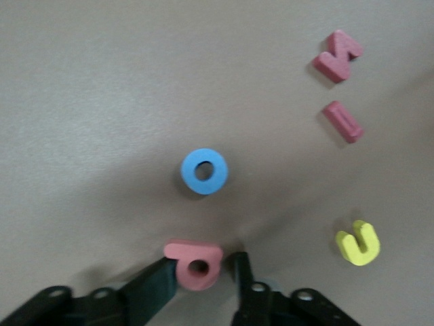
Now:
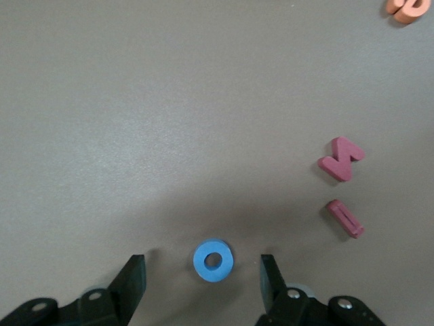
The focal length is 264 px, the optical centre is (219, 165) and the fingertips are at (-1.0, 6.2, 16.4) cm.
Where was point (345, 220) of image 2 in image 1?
[343, 122]
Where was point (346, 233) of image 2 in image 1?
[345, 138]
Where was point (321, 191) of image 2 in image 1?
[317, 94]
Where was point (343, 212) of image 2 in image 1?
[341, 113]
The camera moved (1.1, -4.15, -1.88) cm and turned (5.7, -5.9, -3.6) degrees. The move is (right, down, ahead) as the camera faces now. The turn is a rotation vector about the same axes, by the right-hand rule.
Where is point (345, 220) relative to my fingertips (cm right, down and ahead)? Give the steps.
Match in image 1: (343, 122)
Lens distortion: small
Corrected for the turn = (343, 122) rotated by (-5.7, 5.9, 3.6) degrees = (378, 156)
Parallax in y = 156 - 220 = -64 px
Pixels from centre = 156 - 165 = -9 px
Depth = (focal length · move down - pixels from centre · move ahead) / parallax = (264 · (-4.15) - (-9) · (-1.88)) / (-64) = (-1095.6 - 16.92) / (-64) = -1112.52 / (-64) = 17.4 cm
Right of the camera ≈ 8.5 cm
Down from the camera ≈ 3.6 cm
Offset = (right, down, depth) - fingertips = (8.5, 3.6, 17.4) - (-1.0, 6.2, 16.4) = (9.5, -2.6, 1.0) cm
Would the fingertips close on that exact spot? no
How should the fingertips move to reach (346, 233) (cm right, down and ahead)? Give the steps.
Match in image 1: (345, 138)
Lens distortion: small
Corrected for the turn = (345, 138) rotated by (-5.7, 5.9, 3.6) degrees = (380, 173)
Parallax in y = 173 - 233 = -60 px
Pixels from centre = 173 - 165 = 8 px
Depth = (focal length · move down - pixels from centre · move ahead) / parallax = (264 · (-4.15) - 8 · (-1.88)) / (-60) = (-1095.6 - (-15.04)) / (-60) = -1080.56 / (-60) = 18.0 cm
Right of the camera = (x - centre x) · depth / focal length = (346 - 219) · 18.0 / 264 = 8.7 cm
Down from the camera = (y - centre y) · depth / focal length = (233 - 165) · 18.0 / 264 = 4.6 cm
Offset = (right, down, depth) - fingertips = (8.7, 4.6, 18.0) - (-1.0, 6.2, 16.4) = (9.7, -1.6, 1.6) cm
Would the fingertips close on that exact spot? no
